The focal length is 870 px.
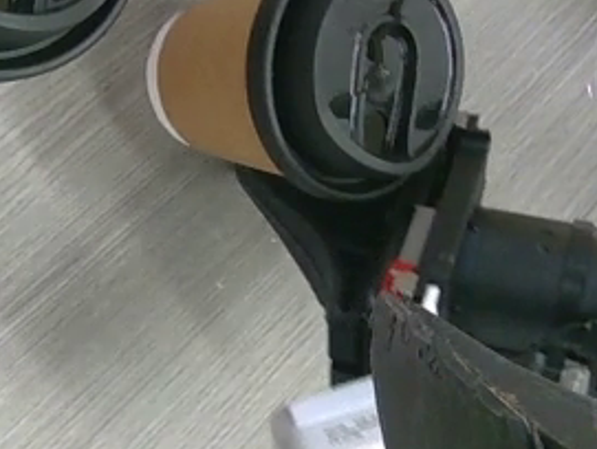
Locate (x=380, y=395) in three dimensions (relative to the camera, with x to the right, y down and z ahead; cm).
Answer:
(1.3, 2.8, 14.5)

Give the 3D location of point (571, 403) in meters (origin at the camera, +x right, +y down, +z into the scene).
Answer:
(0.029, 0.020, 0.099)

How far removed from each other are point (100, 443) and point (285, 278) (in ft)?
0.370

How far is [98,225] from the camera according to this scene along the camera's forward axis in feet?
1.112

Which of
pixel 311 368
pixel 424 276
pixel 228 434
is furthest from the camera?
pixel 311 368

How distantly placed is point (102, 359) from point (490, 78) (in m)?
0.265

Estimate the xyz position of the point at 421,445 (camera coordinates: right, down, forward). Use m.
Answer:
(0.016, 0.030, 0.121)

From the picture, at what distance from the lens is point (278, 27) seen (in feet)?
0.892

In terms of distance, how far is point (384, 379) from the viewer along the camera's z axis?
0.142m

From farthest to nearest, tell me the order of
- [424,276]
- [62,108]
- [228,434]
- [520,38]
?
[520,38]
[228,434]
[62,108]
[424,276]

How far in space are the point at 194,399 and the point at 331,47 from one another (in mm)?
182

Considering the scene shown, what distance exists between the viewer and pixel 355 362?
0.956 feet

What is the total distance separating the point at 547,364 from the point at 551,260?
1.32 inches

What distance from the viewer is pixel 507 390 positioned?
10.2 centimetres

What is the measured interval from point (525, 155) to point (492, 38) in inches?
2.84

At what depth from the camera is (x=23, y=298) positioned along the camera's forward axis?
0.322 m

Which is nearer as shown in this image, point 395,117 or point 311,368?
point 395,117

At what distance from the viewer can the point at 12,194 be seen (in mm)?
314

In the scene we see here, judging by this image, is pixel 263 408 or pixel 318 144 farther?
pixel 263 408

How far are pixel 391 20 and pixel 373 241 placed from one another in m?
0.076

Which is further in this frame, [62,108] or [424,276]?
[62,108]

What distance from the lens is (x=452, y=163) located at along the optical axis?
1.017 feet

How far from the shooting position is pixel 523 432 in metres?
0.089
